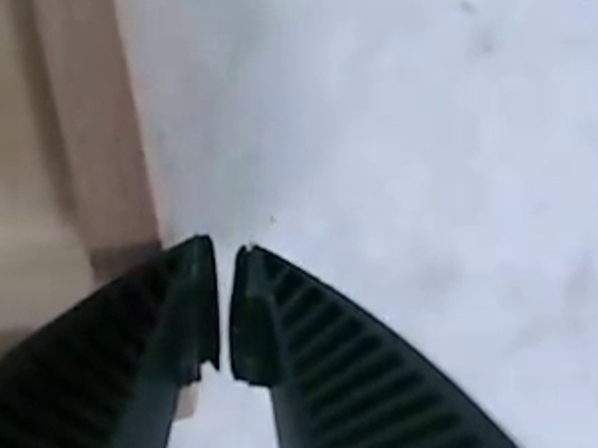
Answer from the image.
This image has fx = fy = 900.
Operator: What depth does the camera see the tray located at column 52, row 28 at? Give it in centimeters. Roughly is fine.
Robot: 12 centimeters
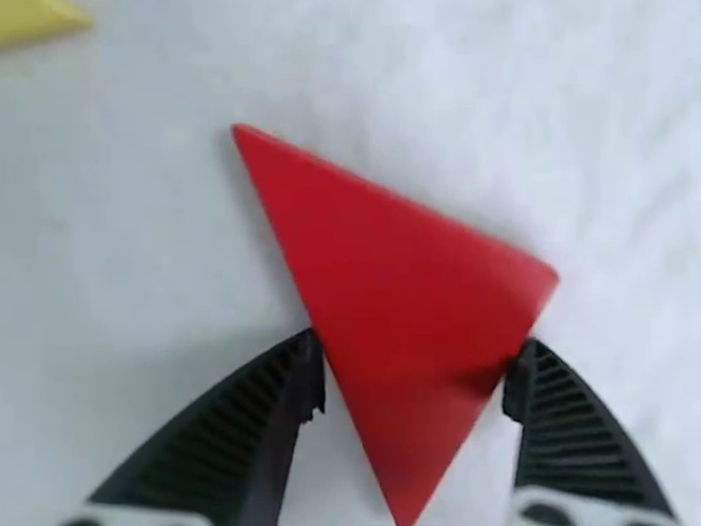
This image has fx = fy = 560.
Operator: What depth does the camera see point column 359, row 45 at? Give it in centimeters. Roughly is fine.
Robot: 11 centimeters
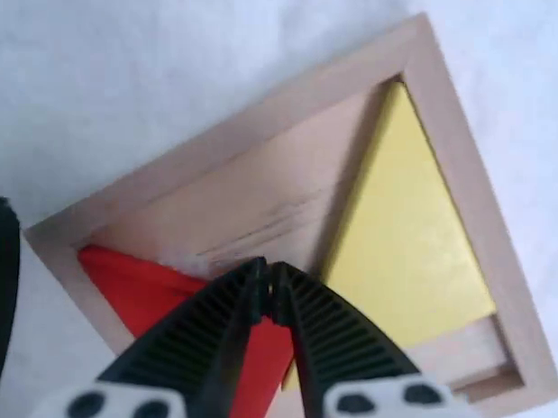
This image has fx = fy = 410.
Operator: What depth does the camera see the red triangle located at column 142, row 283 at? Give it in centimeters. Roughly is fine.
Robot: 13 centimeters
